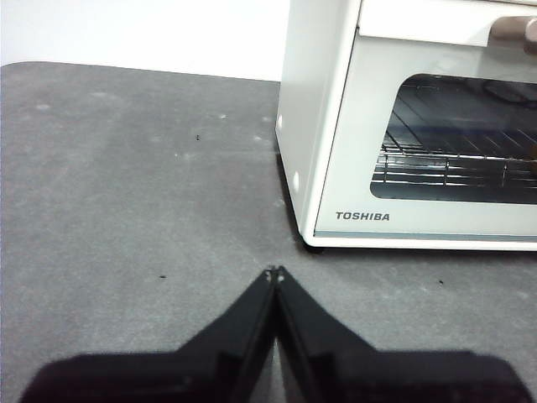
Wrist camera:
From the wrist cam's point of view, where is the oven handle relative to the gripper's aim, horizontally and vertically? Just 4.7 in right and 3.3 in up.
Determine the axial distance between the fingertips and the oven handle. I'd say 4.3 in.
